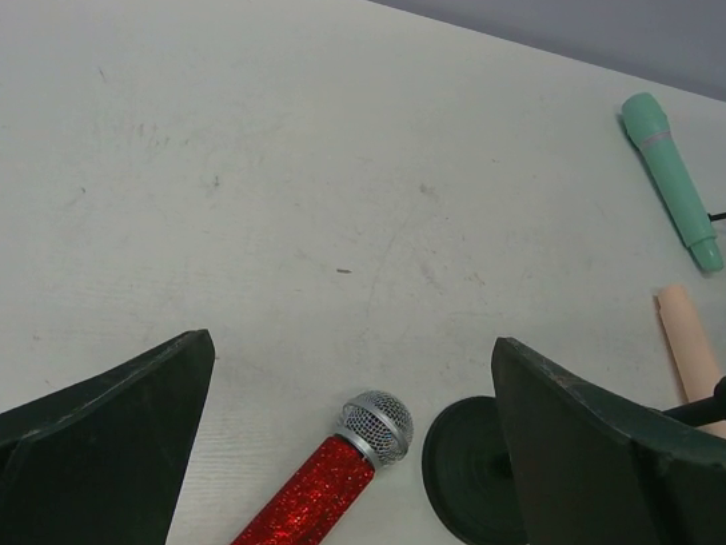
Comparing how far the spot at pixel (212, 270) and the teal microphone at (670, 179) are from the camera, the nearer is the spot at pixel (212, 270).
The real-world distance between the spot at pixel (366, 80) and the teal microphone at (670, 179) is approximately 373 millimetres.
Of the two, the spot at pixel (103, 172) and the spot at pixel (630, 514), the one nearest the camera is the spot at pixel (630, 514).
